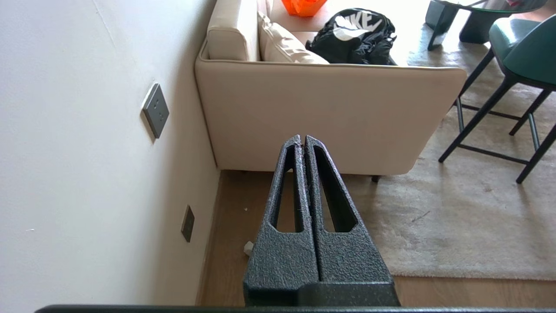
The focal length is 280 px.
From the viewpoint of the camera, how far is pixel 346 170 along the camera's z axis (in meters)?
1.227

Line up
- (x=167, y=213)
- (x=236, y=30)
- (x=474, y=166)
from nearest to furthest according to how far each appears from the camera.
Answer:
(x=167, y=213), (x=236, y=30), (x=474, y=166)

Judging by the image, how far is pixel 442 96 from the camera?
903 mm

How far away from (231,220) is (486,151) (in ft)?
4.178

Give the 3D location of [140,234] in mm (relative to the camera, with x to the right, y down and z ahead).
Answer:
(-266, 140, 547)

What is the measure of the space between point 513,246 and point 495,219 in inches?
5.02

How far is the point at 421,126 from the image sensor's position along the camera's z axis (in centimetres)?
101.3

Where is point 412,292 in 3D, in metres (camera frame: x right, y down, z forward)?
(0.522, 0.505, 1.090)

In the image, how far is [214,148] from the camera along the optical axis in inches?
44.47

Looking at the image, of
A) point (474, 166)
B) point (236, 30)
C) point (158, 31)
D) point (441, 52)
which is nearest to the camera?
point (158, 31)

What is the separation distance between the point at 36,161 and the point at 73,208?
83 millimetres

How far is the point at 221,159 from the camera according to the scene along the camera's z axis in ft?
3.883

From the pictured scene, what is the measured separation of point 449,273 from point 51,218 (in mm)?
1304

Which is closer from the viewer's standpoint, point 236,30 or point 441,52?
point 236,30

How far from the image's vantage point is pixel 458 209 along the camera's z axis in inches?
51.60

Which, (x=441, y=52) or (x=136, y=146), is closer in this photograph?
(x=136, y=146)

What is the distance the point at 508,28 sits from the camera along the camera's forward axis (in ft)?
3.842

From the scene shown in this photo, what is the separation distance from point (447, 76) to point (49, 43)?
94.8cm

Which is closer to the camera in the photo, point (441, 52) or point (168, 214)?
point (168, 214)

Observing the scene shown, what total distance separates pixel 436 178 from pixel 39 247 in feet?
5.055

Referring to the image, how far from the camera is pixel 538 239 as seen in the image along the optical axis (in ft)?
4.029

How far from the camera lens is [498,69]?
6.683ft

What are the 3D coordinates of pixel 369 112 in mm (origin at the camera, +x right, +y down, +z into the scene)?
(311, -169, 963)
